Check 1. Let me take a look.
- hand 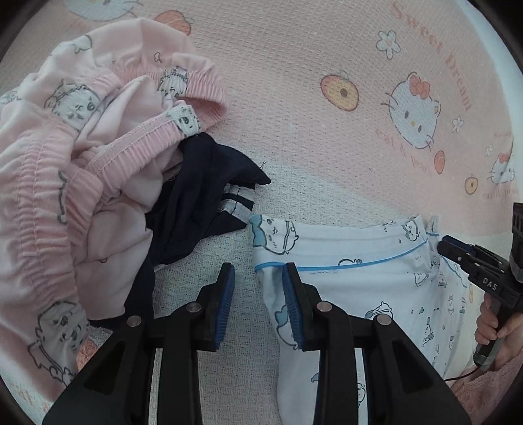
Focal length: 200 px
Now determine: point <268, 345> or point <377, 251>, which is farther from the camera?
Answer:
point <377, 251>
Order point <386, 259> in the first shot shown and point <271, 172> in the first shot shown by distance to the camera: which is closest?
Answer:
Going with point <271, 172> in the first shot shown.
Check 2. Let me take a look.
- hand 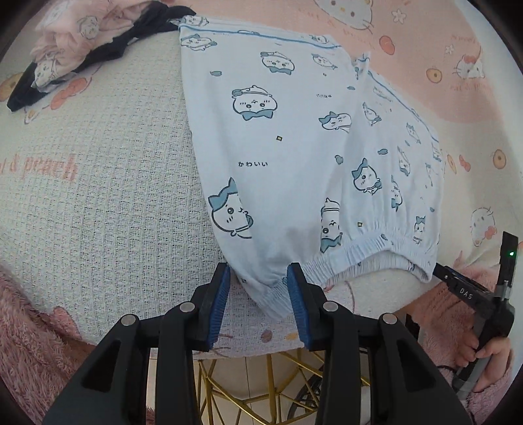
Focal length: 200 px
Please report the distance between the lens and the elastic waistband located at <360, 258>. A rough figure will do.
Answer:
It's about 16 cm away.
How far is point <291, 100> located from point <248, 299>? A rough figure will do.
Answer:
I get 18 cm.
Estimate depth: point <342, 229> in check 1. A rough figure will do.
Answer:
Somewhere near 17 cm.
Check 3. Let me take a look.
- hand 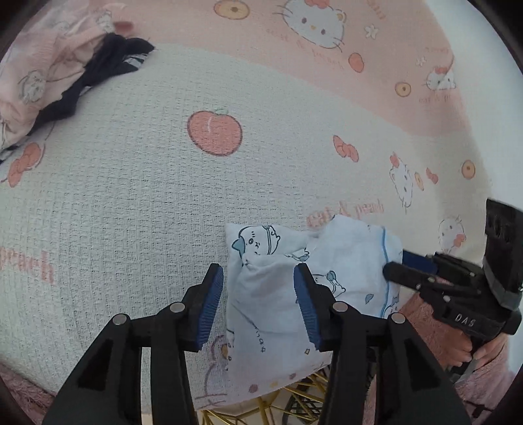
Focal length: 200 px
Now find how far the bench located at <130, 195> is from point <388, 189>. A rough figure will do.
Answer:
About 41 cm apart.
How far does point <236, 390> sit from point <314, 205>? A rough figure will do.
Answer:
I get 22 cm.
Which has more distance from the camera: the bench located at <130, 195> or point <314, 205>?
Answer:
Probably point <314, 205>.
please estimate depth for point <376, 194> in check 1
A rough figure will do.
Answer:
Approximately 19 cm.
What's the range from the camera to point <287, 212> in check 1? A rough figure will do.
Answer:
Looks like 16 cm.
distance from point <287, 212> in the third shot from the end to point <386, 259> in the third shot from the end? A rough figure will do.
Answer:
About 13 cm, straight-line.
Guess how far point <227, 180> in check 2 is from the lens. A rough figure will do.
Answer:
I'd estimate 14 cm.
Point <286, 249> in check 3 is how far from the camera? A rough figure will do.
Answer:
Looks like 18 cm.
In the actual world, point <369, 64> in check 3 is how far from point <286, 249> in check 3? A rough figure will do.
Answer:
About 57 cm.
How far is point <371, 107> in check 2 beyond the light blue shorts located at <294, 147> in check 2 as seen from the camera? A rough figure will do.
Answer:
Roughly 6 cm.
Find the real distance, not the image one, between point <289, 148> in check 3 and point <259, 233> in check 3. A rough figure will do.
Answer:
12 cm
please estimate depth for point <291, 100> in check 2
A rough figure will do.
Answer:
Maybe 17 cm.
